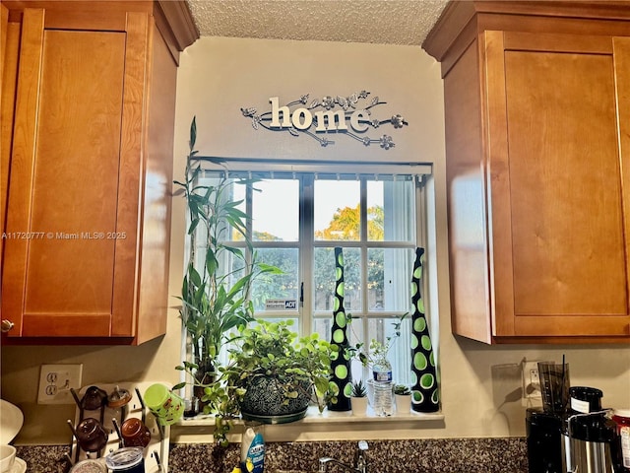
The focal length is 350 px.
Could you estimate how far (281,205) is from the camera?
1.54m

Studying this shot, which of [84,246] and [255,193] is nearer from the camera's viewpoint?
[84,246]

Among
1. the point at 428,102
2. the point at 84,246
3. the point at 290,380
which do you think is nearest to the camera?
the point at 84,246

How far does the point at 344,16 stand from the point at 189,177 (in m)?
0.86

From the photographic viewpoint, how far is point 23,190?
1.04 m

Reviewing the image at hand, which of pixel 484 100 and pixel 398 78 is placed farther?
pixel 398 78

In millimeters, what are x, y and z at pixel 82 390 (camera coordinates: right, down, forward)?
(-838, 554, 1271)

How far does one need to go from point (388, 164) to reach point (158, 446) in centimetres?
135

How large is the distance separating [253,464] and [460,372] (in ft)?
2.70

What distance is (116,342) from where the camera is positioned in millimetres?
1044

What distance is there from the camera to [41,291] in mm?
1019

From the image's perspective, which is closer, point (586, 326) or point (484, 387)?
point (586, 326)

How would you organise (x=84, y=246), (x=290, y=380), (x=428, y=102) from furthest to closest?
1. (x=428, y=102)
2. (x=290, y=380)
3. (x=84, y=246)

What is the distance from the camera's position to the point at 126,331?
1.02 metres

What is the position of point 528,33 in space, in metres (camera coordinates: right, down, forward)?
(0.71, -0.68, 1.18)

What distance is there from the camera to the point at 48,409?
126 cm

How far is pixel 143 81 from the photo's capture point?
43.1 inches

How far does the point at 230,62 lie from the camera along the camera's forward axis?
145cm

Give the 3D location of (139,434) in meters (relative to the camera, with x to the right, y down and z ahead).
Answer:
(-0.59, 0.66, 1.18)

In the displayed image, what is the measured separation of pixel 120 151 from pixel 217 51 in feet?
2.15

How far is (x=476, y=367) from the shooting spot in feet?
4.50

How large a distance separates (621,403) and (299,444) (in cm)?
125

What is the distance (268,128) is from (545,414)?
4.72ft
